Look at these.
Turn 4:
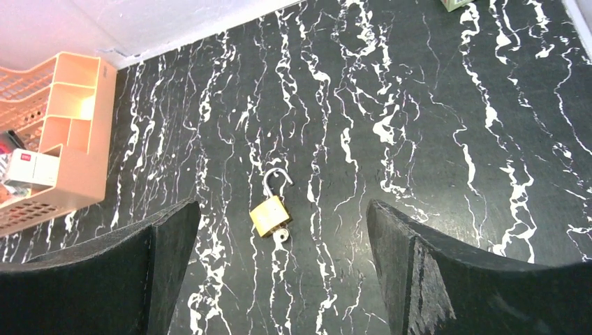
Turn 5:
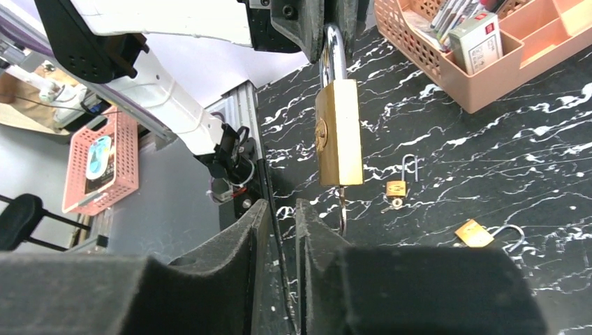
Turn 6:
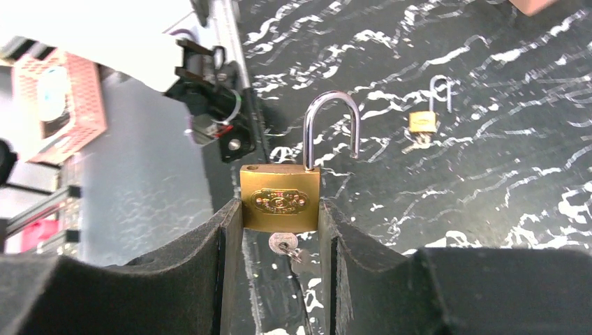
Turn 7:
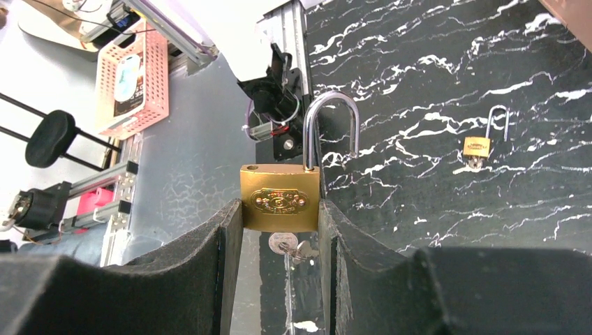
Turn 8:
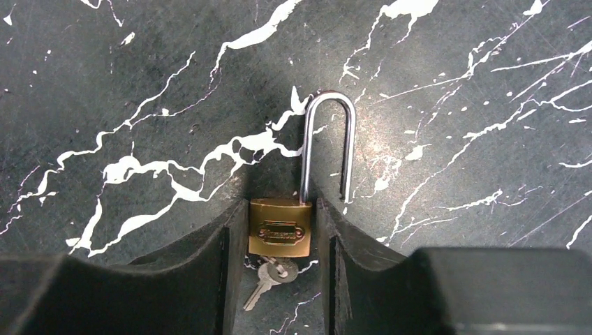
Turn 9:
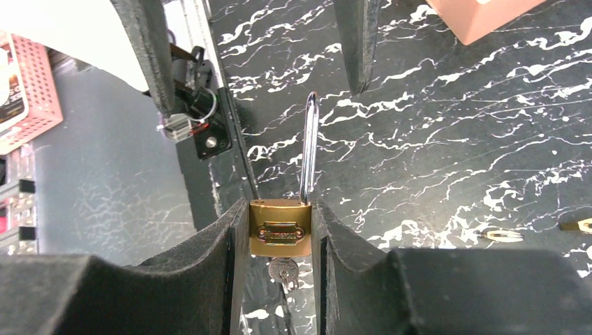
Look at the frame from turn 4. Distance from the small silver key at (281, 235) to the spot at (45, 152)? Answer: 45.1 cm
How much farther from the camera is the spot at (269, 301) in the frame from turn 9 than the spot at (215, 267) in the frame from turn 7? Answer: 37.3 cm
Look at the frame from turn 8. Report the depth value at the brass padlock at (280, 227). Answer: 14.3 cm
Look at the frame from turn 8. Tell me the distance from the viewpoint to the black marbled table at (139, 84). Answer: 14.5 cm
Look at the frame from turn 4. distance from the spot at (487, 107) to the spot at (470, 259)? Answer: 36.8 cm
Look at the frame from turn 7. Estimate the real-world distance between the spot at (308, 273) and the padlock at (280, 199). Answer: 35.1 cm
